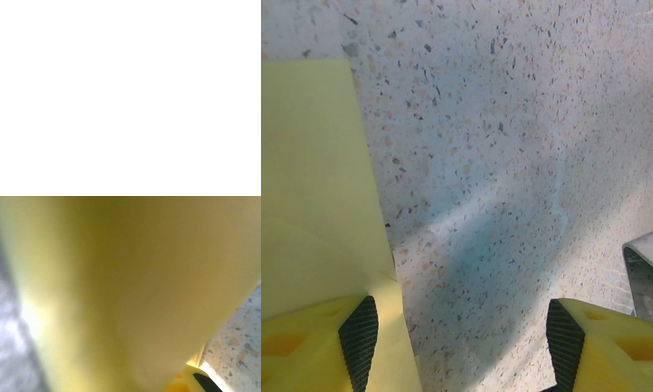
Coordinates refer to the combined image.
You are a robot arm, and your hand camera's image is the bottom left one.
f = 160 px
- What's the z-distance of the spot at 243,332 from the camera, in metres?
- Somewhere near 0.074 m.
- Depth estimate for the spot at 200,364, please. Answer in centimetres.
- Roughly 9.4 cm from the viewpoint.
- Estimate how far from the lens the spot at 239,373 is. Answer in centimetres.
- Roughly 7.8 cm.
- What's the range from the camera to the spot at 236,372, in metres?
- Looks like 0.079 m.
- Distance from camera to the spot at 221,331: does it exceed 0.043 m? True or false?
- True.
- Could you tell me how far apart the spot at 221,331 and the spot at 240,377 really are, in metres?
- It's about 0.023 m.
